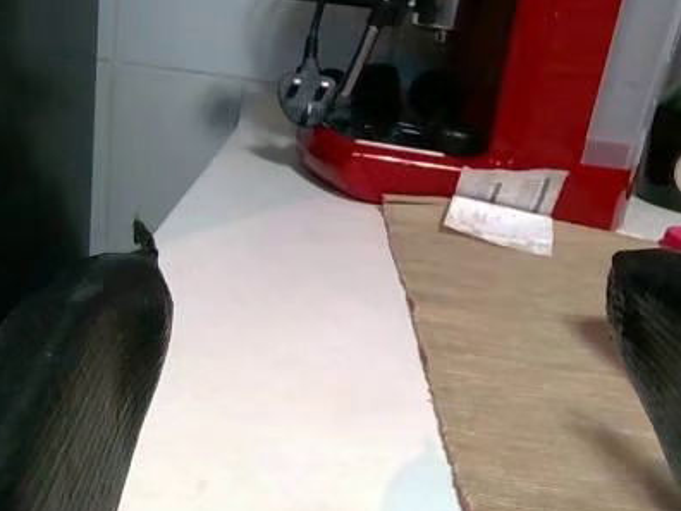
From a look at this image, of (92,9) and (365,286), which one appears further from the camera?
(92,9)

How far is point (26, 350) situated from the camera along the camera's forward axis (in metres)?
0.07

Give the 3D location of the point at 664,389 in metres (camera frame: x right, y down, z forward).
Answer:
(0.041, 0.017, 0.089)

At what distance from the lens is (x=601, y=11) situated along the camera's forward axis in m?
0.46

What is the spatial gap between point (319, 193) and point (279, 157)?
0.09 meters

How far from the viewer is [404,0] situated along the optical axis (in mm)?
491

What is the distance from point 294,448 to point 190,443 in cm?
3.3

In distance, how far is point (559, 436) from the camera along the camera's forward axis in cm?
25.8

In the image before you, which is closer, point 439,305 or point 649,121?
point 439,305

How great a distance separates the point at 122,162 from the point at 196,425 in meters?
0.54

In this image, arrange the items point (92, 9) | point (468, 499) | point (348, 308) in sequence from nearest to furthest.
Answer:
point (468, 499), point (348, 308), point (92, 9)

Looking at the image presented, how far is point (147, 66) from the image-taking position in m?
0.68

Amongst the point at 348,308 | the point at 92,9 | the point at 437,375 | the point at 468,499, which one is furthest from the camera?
the point at 92,9

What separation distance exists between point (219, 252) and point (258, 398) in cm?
13.9

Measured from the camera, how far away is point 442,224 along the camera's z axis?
471 mm

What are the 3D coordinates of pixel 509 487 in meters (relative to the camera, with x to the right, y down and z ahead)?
(0.054, 0.073, 0.226)

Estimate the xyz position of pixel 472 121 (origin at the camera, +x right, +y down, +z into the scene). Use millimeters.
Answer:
(101, -104, 531)

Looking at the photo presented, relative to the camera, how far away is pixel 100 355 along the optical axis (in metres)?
0.07

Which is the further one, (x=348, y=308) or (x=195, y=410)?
(x=348, y=308)

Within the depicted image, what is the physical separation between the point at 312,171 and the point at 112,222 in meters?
0.30

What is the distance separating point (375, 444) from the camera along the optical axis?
238mm

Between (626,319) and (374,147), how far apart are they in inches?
16.07

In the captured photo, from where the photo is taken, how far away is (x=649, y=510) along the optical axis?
0.23 metres
